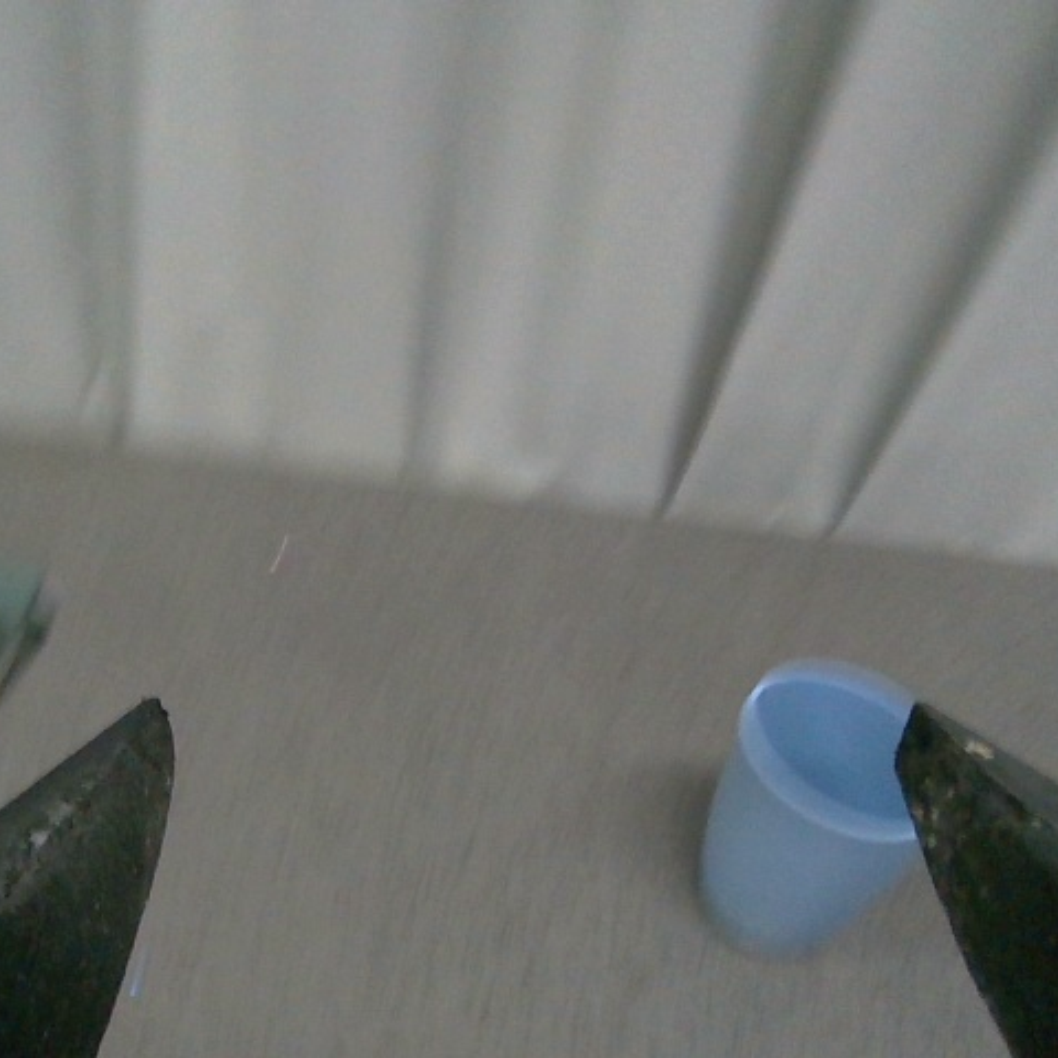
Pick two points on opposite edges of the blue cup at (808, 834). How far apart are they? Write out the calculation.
True size ≈ 12.3 cm
Edges: (808, 662), (808, 951)
Size in the image = 951 − 662 = 289 px
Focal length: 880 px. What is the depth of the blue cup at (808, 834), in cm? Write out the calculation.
Depth = focal length × true size ÷ size in the image = 880 × 12.3 ÷ 289 = 37.5 cm
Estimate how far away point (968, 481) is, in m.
0.624
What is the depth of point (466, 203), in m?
0.542
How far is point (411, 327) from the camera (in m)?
0.593
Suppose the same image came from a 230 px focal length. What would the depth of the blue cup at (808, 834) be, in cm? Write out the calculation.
Depth = focal length × true size ÷ size in the image = 230 × 12.3 ÷ 289 = 9.8 cm
